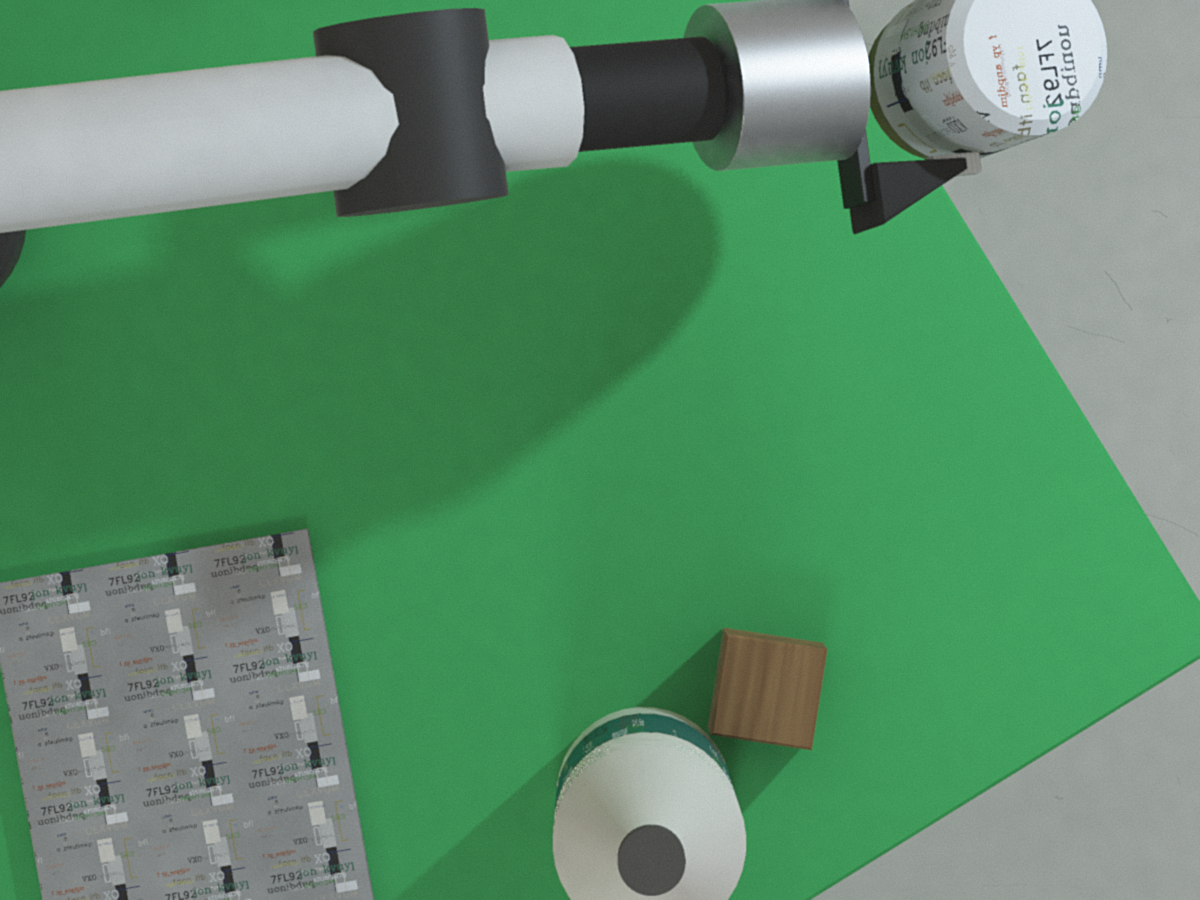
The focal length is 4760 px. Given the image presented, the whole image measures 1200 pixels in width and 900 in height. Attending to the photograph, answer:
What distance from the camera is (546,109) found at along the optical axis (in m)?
2.071

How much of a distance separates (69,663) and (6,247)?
211mm

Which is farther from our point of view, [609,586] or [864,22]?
[864,22]

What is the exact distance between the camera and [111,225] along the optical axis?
7.831 feet

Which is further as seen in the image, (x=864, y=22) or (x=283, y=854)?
(x=864, y=22)

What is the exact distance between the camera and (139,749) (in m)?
2.384

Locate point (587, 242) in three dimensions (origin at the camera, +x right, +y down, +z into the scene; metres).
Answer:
(-0.006, -0.104, 2.388)

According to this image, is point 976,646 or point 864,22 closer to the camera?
point 976,646

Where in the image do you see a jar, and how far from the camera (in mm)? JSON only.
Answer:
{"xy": [984, 72], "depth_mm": 2117}

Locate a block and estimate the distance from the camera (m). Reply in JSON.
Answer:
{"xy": [767, 688], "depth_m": 2.342}

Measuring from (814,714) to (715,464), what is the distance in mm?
140

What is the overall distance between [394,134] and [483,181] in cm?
4.5

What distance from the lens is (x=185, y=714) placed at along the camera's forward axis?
2.383 metres

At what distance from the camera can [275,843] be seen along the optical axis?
2385 millimetres

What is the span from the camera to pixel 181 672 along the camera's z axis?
7.818 feet

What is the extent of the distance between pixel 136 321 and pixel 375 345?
0.396 feet

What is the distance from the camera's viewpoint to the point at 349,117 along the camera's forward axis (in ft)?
6.660

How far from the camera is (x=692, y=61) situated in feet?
6.905

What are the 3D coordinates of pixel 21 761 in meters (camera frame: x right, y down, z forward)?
(-0.290, 0.156, 2.384)
